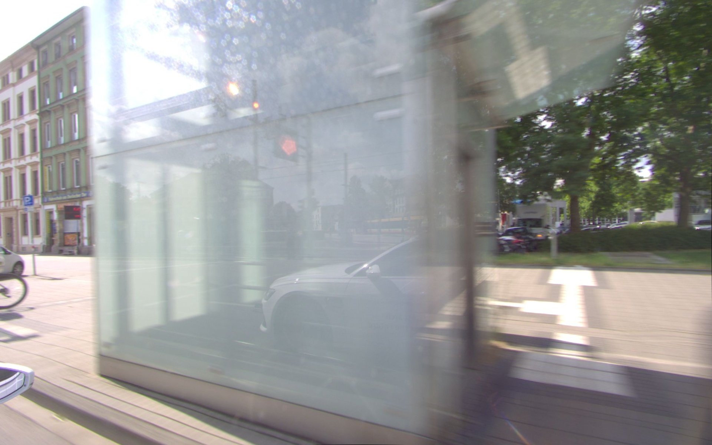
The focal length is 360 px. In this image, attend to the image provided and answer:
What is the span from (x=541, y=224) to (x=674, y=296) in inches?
859

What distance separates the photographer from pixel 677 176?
25649 millimetres

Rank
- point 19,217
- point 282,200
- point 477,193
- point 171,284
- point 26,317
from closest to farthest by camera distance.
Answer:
point 282,200 < point 171,284 < point 477,193 < point 26,317 < point 19,217

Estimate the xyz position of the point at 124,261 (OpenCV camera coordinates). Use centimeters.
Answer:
(-214, 28, 336)

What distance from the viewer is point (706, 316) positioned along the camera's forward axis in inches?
226

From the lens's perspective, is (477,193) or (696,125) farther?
(696,125)

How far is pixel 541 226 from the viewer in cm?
2615

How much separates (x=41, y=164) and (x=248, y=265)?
128 ft

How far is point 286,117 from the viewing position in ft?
8.05

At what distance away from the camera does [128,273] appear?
11.0 feet

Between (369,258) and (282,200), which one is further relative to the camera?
(282,200)

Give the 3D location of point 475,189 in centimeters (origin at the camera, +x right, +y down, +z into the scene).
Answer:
(122, -39, 373)

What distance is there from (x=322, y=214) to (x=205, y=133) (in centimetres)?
124

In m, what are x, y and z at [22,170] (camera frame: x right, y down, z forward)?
(-30.37, -5.15, 33.13)

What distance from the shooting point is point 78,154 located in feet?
91.4

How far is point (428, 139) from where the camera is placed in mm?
2095

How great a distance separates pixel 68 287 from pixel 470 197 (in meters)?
12.0

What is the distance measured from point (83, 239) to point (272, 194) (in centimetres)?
3340

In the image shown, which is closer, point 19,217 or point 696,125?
point 696,125

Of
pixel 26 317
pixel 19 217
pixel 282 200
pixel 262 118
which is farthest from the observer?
pixel 19 217

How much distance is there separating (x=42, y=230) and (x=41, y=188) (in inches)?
135

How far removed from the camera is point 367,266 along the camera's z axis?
2223mm

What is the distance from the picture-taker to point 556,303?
22.3ft
